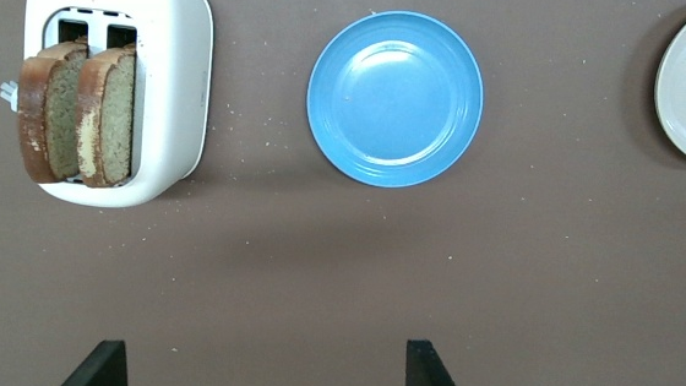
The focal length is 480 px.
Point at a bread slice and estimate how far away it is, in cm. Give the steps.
Position in the image: (107, 79)
Edges: (101, 187), (107, 51)
Size in pixels = sqrt((107 - 101)**2 + (187 - 51)**2) = 136 px
Actual size ~ 10.4 cm
Depth = focal length * actual size / size in pixels = 480 * 10.4 / 136 = 36.7 cm
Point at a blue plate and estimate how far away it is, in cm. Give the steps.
Position in the image: (396, 82)
Edges: (395, 11), (395, 186)
Size in pixels = 186 - 11 = 175 px
Actual size ~ 19.7 cm
Depth = focal length * actual size / size in pixels = 480 * 19.7 / 175 = 54.0 cm
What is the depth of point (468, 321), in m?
0.614
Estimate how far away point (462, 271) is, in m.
0.601
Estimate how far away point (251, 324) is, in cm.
62.0
